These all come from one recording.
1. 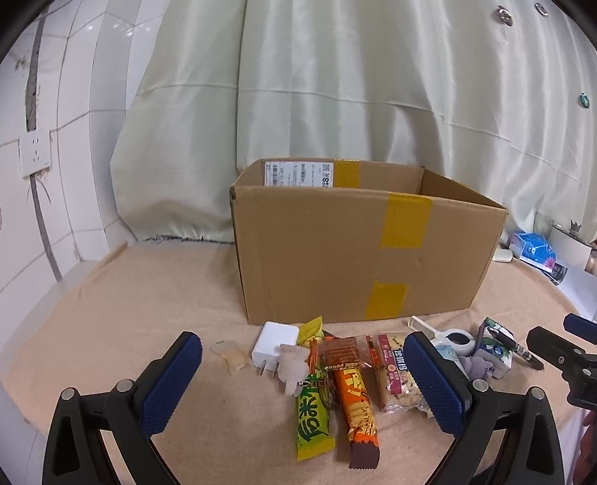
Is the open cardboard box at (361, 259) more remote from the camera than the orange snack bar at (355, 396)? Yes
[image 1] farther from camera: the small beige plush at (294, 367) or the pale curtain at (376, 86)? The pale curtain
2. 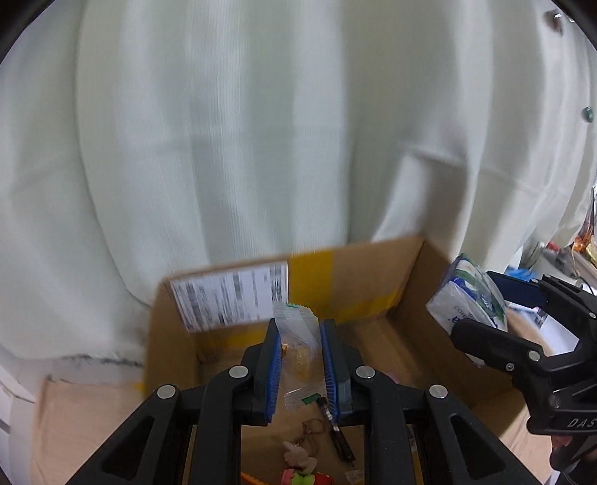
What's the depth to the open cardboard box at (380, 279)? 31 centimeters
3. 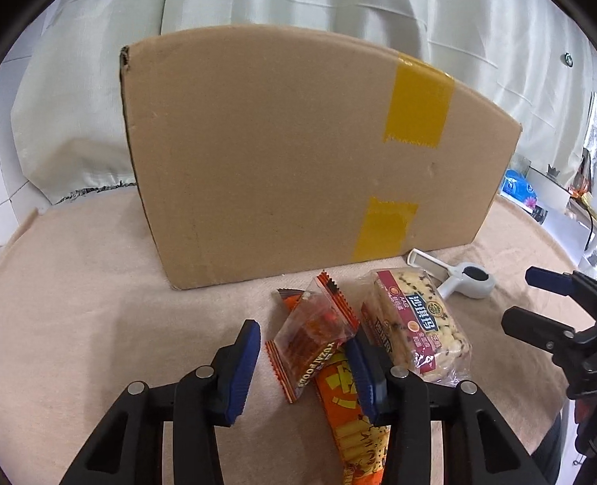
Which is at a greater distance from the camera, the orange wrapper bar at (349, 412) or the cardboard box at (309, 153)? The cardboard box
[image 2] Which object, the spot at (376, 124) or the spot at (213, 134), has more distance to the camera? The spot at (376, 124)
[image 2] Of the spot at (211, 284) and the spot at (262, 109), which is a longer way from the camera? The spot at (211, 284)
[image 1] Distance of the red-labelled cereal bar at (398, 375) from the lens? 17 centimeters
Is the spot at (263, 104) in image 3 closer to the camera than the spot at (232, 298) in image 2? Yes
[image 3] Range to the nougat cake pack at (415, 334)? 11 centimeters
